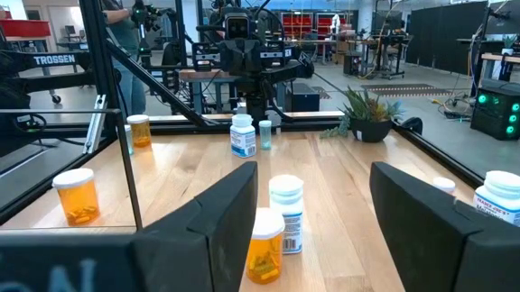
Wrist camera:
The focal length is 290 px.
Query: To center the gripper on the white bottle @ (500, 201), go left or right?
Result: right
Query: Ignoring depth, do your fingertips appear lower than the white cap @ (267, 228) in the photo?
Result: no
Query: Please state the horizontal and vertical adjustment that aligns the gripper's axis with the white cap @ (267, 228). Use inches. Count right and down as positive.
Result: -1.3, 5.4
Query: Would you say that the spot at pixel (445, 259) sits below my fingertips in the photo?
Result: yes
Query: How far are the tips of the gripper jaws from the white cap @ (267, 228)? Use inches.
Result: 7.8
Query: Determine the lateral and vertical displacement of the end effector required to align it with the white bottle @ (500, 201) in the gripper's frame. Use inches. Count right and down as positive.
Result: 9.4, 5.7
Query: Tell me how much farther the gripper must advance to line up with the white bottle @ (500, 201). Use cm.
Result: 19.5
